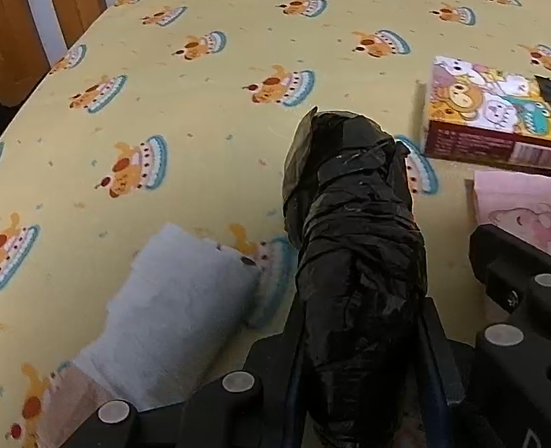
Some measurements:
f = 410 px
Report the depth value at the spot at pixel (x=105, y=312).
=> Estimated at 14.0 cm.
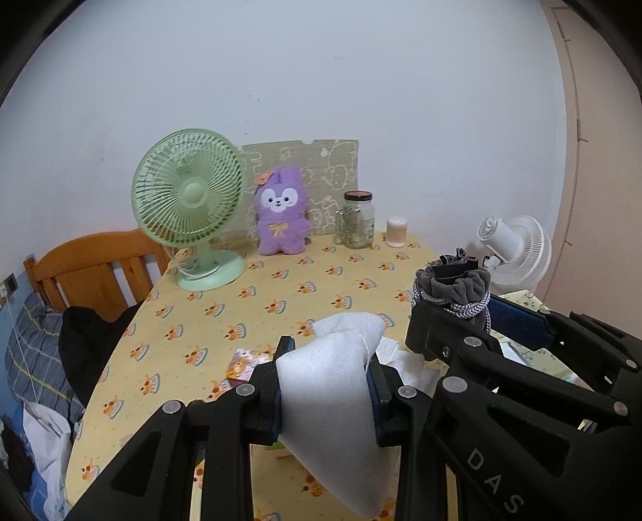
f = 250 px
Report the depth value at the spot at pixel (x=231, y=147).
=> Estimated at 37.7 cm.
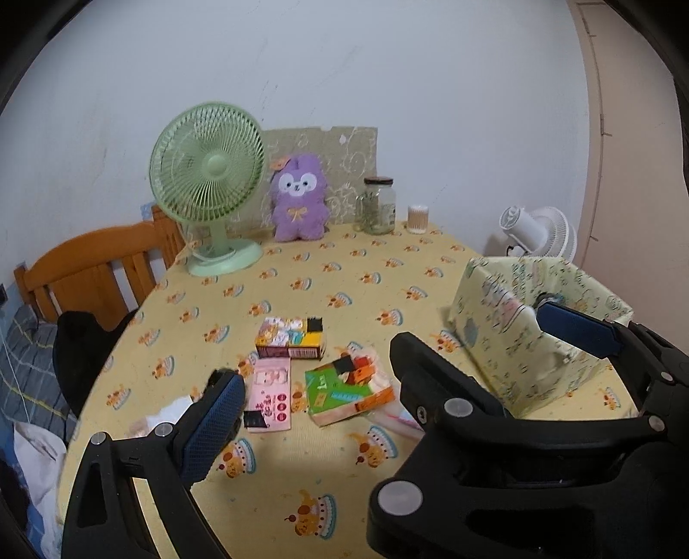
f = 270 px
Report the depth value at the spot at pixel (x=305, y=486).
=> Estimated at 16.5 cm.
